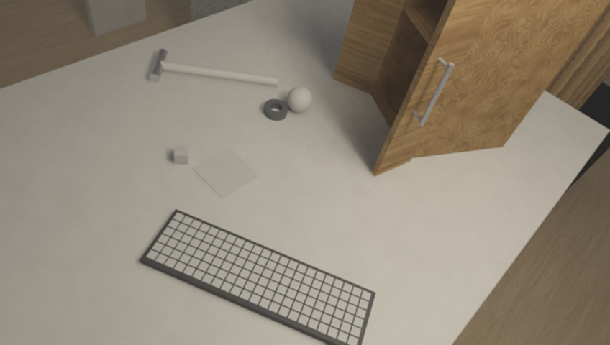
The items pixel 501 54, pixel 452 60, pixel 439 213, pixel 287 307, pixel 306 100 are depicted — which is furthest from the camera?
pixel 306 100

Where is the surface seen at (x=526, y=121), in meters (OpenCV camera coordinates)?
(0.657, -0.152, 1.354)

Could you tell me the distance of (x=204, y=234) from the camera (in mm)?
899

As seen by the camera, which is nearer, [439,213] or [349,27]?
[439,213]

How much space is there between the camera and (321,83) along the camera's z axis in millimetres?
1296

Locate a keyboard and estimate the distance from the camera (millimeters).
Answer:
(261, 279), 859 millimeters

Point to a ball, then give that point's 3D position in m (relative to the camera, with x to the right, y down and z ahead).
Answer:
(299,98), at (-0.014, -0.186, 1.152)

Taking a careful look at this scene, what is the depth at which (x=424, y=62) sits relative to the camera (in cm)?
85.3

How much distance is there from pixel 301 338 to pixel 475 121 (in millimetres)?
671

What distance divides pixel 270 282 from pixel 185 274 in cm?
15.6

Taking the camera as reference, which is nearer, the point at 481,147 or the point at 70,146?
the point at 70,146

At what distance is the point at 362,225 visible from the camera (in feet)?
3.29

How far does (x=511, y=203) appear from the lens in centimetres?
112.5

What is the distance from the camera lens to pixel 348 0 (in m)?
1.63

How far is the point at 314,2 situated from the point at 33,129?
0.98 m

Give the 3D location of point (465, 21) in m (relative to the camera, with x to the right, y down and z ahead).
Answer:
(0.285, -0.269, 0.814)

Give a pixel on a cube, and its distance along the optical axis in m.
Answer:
(181, 154), 1.001 m

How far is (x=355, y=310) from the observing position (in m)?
0.86

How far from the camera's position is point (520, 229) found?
107.6 centimetres

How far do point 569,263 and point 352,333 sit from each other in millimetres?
1800
